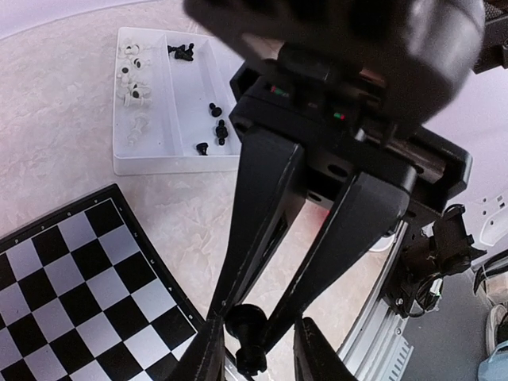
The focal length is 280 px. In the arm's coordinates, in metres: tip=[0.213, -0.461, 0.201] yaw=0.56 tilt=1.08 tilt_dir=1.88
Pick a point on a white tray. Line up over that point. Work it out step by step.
White tray: pixel (184, 86)
Spot straight below the gripper: (255, 330)
Error right in the picture ≈ -0.034 m
Error up in the picture ≈ 0.346 m
Picture right, in the arm's axes = (cos(yaw), sin(yaw)) = (cos(0.56), sin(0.56)) = (0.847, 0.531)
Picture up, in the arm's axes = (-sin(yaw), cos(yaw)) = (-0.531, 0.847)
Move = error right × picture right + error up × picture up = -0.034 × (0.847, 0.531) + 0.346 × (-0.531, 0.847) = (-0.213, 0.275) m
Goal = tip + move = (0.213, -0.461) + (-0.213, 0.275) = (0.000, -0.186) m
Length of the move = √((-0.213)² + 0.275²) = 0.348 m
Lined up before moving (within 0.02 m)? 0.348 ≥ 0.02, so no
